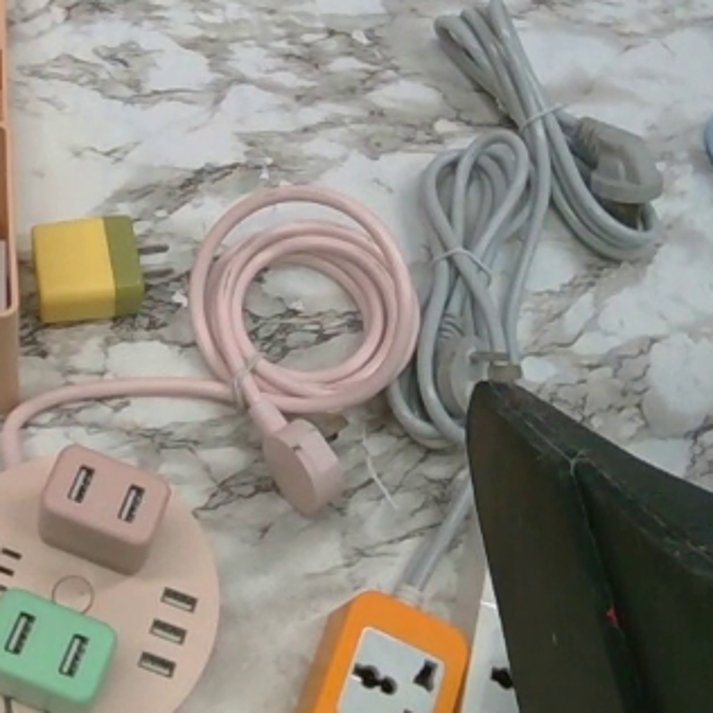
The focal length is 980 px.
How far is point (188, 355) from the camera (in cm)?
44.0
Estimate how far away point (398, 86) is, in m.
0.546
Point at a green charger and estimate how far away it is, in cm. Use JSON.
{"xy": [48, 648], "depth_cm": 29.9}
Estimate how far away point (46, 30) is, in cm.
51.7
